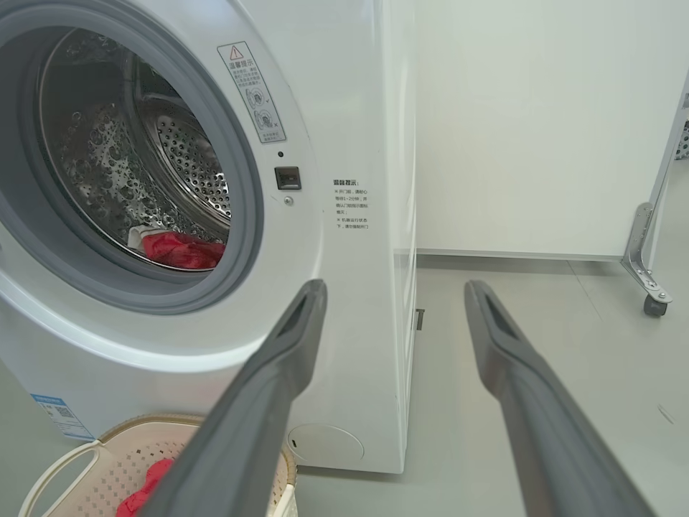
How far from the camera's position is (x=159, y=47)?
277mm

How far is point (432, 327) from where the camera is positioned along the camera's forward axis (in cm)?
78.6

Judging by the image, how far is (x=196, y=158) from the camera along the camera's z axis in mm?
698

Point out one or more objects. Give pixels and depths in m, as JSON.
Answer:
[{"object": "steel drum", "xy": [194, 165], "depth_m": 0.706}]

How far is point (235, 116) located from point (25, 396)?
795mm

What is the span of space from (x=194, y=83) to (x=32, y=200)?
27.8 cm

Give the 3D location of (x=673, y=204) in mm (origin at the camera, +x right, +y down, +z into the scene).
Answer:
(1309, -217, 1253)

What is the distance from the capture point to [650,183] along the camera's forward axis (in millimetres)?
734

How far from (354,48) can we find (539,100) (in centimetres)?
65.4

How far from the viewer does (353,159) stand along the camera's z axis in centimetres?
27.6

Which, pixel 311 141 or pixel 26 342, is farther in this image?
pixel 26 342

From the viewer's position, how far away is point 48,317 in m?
0.46

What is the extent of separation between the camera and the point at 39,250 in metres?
0.42

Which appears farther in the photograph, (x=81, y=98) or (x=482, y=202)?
(x=482, y=202)

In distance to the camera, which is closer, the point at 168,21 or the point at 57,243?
the point at 168,21

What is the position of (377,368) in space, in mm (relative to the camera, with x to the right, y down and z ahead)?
(36, 121, 387)

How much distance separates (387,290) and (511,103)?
24.65 inches

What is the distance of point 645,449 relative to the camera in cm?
48.8
